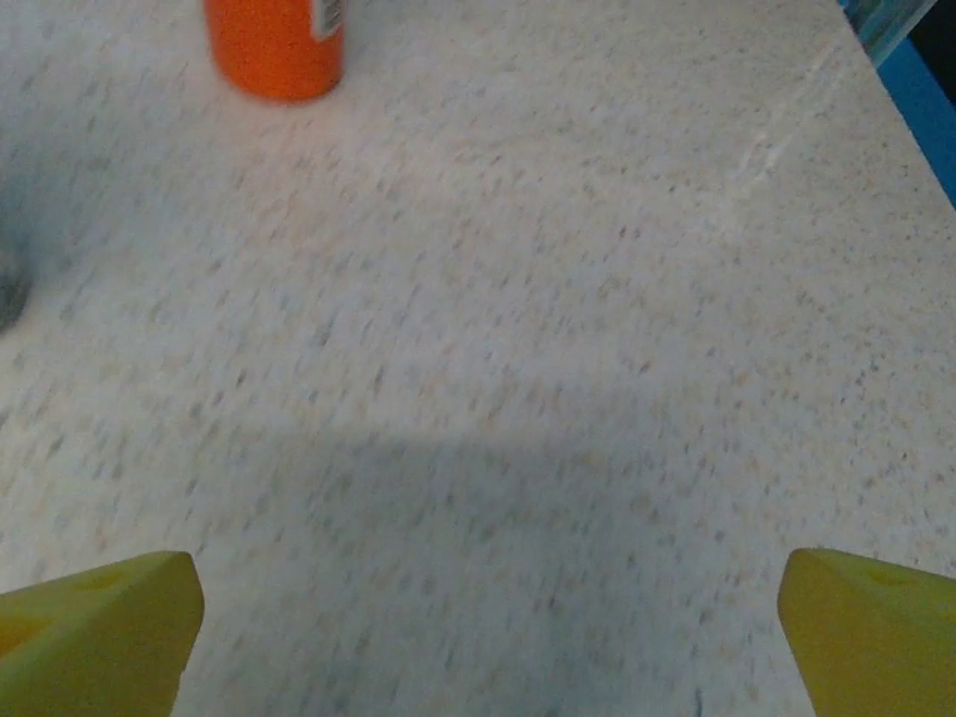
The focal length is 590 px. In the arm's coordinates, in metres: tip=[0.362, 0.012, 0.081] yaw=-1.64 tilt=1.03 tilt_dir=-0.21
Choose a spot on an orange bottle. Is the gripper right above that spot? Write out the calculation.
Orange bottle: at (277, 48)
Spot straight below the gripper: (425, 636)
Error right in the picture ~ -0.069 m
Error up in the picture ~ 0.190 m
Picture right, in the arm's axes = (cos(yaw), sin(yaw)) = (cos(-1.64), sin(-1.64)) = (-0.069, -0.998)
Picture up, in the arm's axes = (-sin(yaw), cos(yaw)) = (0.998, -0.069)
Move = error right * picture right + error up * picture up = -0.069 * (-0.069, -0.998) + 0.190 * (0.998, -0.069) = (0.194, 0.056) m
Target = tip + move = (0.362, 0.012) + (0.194, 0.056) = (0.556, 0.068) m
Distance to move = sqrt(0.194**2 + 0.056**2) = 0.202 m
Lined up (within 0.02 m)? 0.202 >= 0.02, so no
